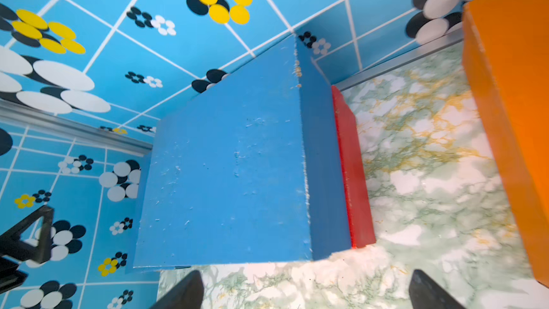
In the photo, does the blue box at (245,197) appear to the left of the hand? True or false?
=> true
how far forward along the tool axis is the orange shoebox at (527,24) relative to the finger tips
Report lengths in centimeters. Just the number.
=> 22.2
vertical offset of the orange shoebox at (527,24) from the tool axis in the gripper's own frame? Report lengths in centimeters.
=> up: 10.9
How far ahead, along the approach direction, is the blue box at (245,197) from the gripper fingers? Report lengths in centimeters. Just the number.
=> 13.6
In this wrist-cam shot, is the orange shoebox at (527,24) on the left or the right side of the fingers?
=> right
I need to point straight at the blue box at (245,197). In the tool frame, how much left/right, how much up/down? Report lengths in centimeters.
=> left: 6.4, then down: 5.5
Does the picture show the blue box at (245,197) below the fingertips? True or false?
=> false
